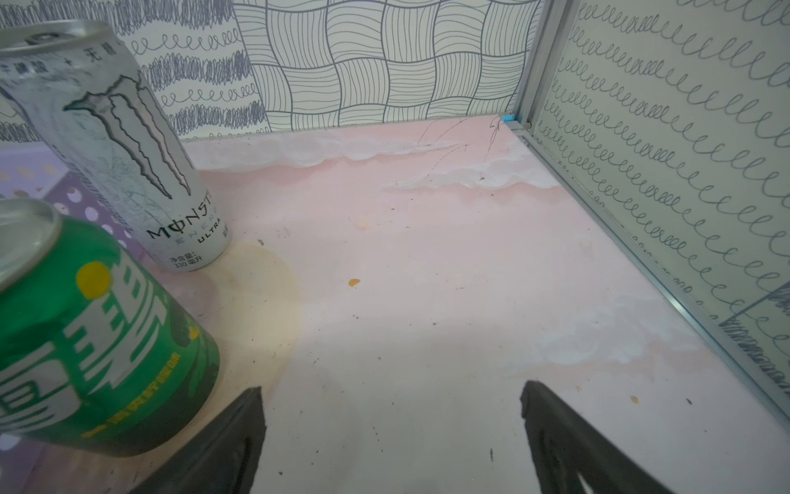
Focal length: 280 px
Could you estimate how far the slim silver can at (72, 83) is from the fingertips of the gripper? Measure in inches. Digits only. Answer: 7.7
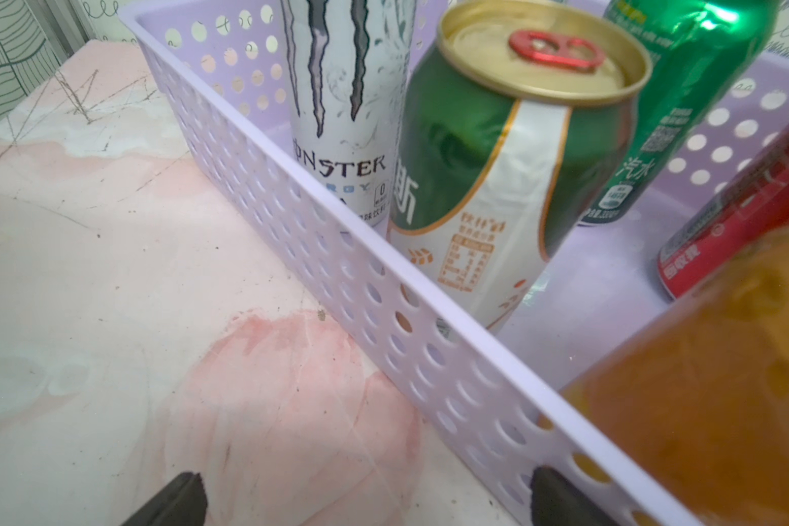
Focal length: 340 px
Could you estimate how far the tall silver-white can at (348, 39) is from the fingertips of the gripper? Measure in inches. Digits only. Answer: 5.6
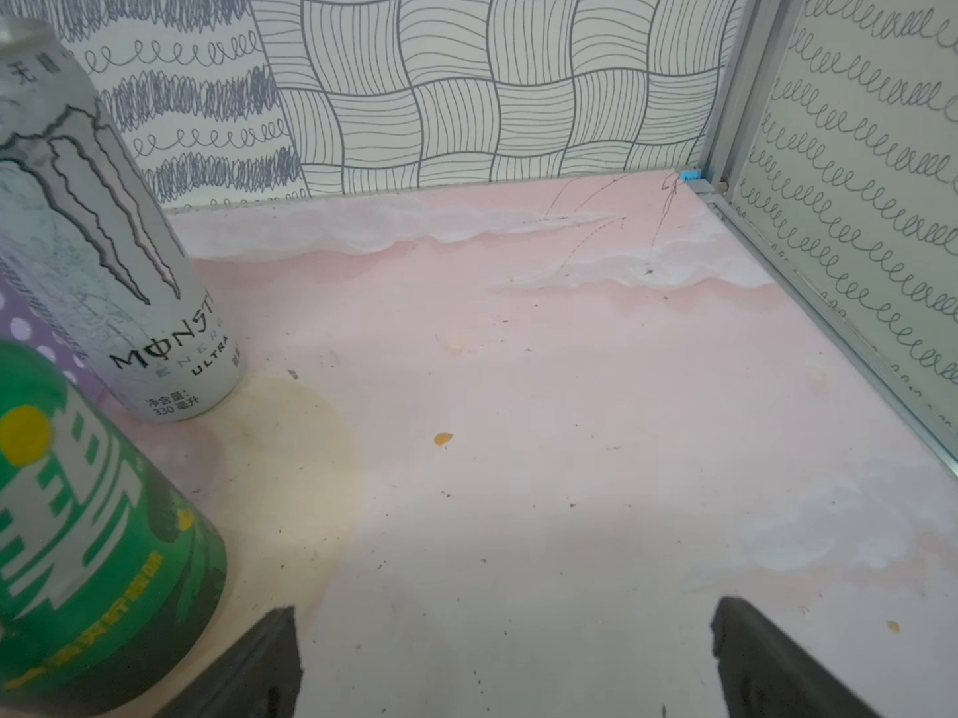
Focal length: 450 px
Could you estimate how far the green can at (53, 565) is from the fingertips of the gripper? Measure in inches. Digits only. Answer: 4.2
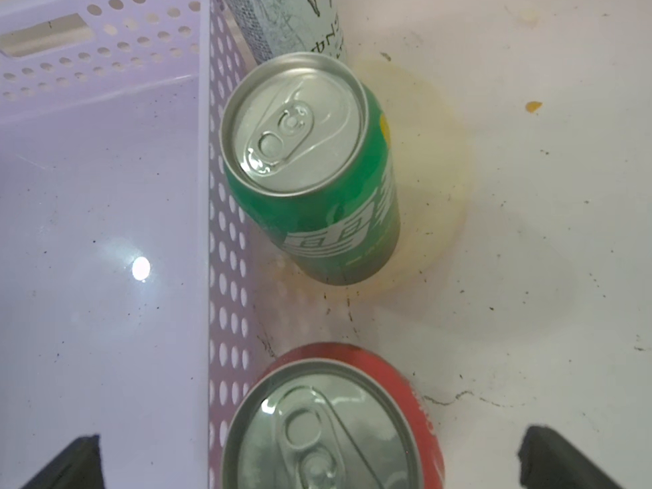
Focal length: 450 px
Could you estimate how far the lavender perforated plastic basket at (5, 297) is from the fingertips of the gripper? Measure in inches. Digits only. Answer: 11.2
